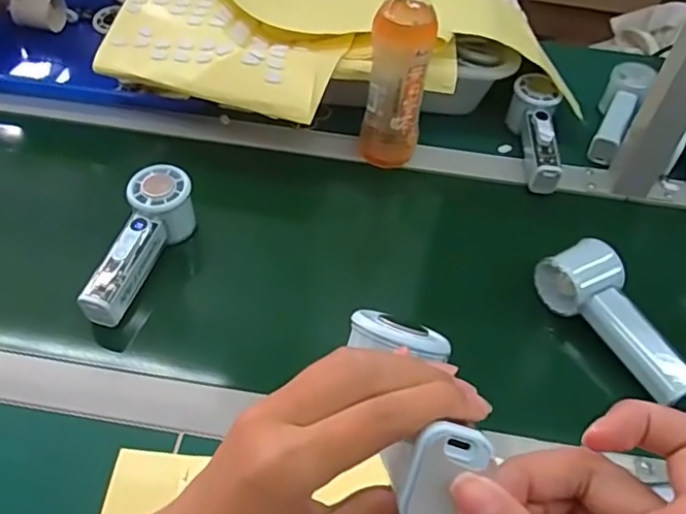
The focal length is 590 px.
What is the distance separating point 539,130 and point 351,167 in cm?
22.1

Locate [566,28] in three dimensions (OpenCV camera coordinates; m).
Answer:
(0.829, -0.849, 2.153)

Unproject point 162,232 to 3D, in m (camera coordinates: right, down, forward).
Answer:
(-0.170, -0.023, 0.549)

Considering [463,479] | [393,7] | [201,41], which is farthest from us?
[201,41]

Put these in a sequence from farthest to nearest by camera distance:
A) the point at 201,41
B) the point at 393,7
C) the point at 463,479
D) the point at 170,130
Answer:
the point at 170,130 → the point at 201,41 → the point at 393,7 → the point at 463,479

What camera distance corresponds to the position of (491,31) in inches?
26.69

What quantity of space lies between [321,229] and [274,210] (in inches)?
2.50

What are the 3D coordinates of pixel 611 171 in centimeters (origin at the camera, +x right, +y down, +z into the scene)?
(30.4, -9.8, 67.1)

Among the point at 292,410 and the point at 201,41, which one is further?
the point at 201,41

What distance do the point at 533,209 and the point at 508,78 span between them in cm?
16.4

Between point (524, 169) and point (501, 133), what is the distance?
72 millimetres

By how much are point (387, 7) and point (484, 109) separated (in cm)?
23.8

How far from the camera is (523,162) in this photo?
0.68 metres

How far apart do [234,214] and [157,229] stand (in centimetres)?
18.8

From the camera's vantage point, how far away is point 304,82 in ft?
1.95

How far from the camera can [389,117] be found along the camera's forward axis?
0.61 m

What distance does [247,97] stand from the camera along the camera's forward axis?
596 mm

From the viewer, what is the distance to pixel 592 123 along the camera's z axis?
0.71 meters

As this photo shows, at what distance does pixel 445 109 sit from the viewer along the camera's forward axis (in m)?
0.74

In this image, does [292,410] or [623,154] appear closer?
[292,410]

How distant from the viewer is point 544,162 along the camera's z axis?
64.8cm

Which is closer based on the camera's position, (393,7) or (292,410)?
(292,410)

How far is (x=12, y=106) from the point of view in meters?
0.68
